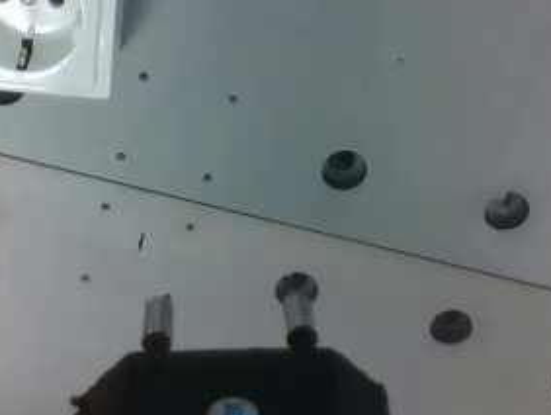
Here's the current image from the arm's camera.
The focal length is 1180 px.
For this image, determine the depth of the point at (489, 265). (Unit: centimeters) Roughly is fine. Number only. 50
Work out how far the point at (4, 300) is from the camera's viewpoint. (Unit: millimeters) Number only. 500
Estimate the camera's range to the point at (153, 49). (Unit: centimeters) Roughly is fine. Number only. 45
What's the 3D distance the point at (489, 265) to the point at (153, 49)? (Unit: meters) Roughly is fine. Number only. 0.17
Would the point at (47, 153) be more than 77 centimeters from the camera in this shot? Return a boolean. False
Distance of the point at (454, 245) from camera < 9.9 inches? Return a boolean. False
